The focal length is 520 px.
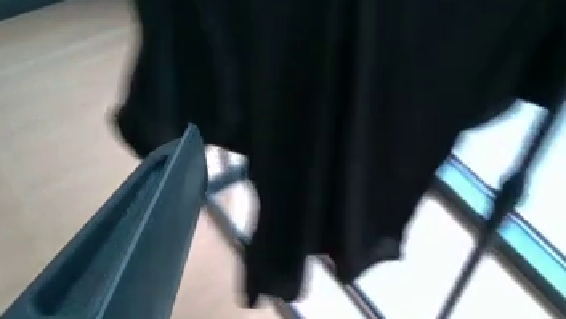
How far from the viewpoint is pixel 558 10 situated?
21.29 inches

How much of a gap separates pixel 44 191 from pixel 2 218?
11.5 cm

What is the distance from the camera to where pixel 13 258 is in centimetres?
134.5

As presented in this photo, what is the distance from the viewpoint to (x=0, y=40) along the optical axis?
1.89 m

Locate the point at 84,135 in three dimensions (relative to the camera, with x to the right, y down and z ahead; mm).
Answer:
(-572, -68, 1596)

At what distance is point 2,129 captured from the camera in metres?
1.62

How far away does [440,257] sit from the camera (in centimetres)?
128.9

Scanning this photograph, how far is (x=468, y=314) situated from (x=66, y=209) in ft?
3.49

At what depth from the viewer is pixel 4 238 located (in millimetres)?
1385

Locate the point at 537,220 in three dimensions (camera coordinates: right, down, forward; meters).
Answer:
(0.689, 0.166, 1.329)

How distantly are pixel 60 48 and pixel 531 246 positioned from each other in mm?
1615

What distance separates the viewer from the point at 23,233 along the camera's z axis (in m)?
1.39

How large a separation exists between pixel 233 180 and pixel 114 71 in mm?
603

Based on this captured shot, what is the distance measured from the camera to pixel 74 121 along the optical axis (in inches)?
64.19

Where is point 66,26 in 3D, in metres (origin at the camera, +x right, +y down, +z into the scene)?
(-0.749, -0.462, 1.936)

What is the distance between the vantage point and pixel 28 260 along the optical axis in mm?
1342
